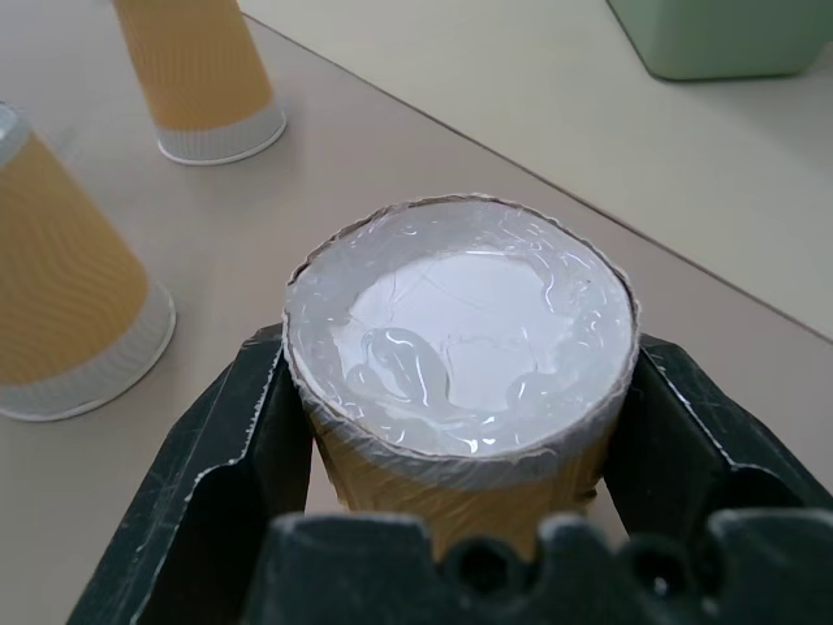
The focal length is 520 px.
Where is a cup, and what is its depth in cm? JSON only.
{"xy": [461, 335], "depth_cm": 7.9}
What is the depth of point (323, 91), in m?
0.342
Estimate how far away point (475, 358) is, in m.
0.076
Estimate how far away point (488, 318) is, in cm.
8.1
